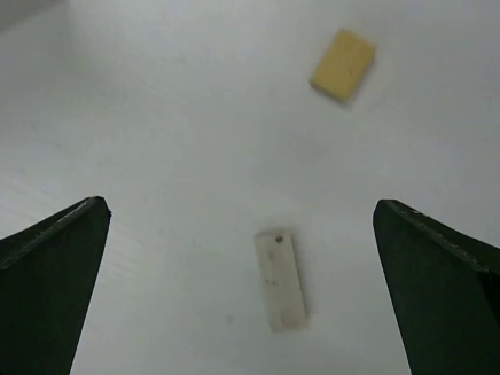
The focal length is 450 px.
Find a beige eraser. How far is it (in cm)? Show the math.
Location: (343, 62)
Opposite edges: (326, 96), (361, 36)
Apparent span = √((361 - 326)² + (96 - 36)²) = 69 px
Actual span ≈ 3.5 cm
Depth = focal length · actual span / apparent span = 450 · 3.5 / 69 = 22.8 cm
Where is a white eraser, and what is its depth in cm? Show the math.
Location: (281, 279)
Opposite edges: (271, 230), (290, 330)
Apparent span = √((290 - 271)² + (330 - 230)²) = 102 px
Actual span ≈ 5.6 cm
Depth = focal length · actual span / apparent span = 450 · 5.6 / 102 = 24.7 cm
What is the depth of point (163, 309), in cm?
26.0
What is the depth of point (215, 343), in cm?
25.8
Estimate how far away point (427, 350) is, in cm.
10.6
